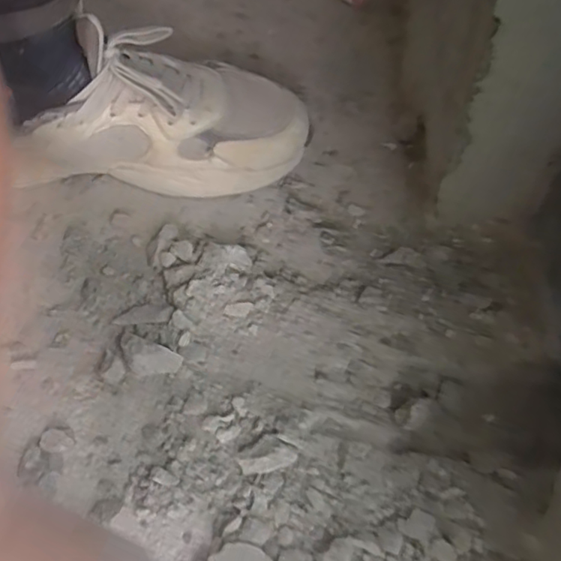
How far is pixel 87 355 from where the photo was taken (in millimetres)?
382

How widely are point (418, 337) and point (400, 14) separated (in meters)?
0.347

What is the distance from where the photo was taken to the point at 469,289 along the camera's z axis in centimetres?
40.3

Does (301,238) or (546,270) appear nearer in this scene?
(546,270)

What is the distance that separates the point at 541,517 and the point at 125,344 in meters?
0.242

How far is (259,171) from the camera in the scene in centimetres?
43.4

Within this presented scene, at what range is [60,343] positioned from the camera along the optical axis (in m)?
0.384

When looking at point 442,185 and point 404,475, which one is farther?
point 442,185

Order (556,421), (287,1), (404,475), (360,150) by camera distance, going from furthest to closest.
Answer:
(287,1) > (360,150) > (556,421) > (404,475)

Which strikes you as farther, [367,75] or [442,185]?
[367,75]

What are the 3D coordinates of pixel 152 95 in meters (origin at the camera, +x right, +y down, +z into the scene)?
(-0.086, -0.125, 0.379)

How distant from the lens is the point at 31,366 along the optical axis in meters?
0.373

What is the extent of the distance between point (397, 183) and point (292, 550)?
0.263 m

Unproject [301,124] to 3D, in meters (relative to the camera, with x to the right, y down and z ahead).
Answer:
(0.014, -0.116, 0.433)

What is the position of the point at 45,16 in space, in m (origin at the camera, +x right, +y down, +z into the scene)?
(-0.140, -0.157, 0.323)

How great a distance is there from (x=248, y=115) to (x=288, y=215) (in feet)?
0.260

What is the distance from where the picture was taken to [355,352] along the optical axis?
0.390 meters

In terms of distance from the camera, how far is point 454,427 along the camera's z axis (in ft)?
1.260

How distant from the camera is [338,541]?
324mm

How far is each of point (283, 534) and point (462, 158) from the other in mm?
234

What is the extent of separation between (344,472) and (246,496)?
55 millimetres

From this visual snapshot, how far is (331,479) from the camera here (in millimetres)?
346

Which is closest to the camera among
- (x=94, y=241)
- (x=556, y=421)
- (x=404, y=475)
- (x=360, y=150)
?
(x=404, y=475)
